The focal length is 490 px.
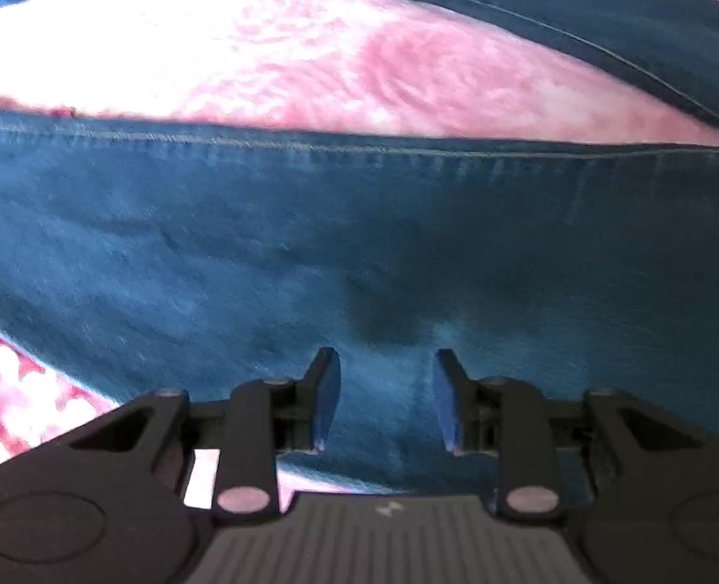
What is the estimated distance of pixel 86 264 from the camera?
230 mm

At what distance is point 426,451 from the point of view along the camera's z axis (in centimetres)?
18.6

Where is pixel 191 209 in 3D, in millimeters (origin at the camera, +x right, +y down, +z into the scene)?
(-87, -41, 244)

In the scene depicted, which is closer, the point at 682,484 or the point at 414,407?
the point at 682,484

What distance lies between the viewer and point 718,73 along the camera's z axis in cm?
27.9

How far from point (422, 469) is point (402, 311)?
0.07m

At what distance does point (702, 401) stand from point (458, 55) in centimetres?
26.2

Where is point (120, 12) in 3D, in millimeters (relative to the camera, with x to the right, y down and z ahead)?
(-217, -240, 349)

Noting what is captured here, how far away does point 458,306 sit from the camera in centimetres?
21.2

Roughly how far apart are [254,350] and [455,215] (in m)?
0.11

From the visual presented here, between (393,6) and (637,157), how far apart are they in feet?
0.72

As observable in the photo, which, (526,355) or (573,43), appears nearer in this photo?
(526,355)

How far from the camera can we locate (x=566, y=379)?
0.640 ft

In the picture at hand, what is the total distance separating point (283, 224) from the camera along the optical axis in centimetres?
23.6

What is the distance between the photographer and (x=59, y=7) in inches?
14.26

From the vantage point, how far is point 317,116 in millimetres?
276

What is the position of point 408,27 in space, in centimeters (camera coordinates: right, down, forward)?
(3.4, -19.1, 32.1)

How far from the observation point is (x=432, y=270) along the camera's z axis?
22.0cm

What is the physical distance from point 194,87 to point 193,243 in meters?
0.13

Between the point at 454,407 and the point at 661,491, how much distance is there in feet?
0.18

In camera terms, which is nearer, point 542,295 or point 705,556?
point 705,556

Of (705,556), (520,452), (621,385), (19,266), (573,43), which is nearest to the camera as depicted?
(705,556)

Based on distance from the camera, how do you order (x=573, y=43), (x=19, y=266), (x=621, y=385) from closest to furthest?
(x=621, y=385), (x=19, y=266), (x=573, y=43)
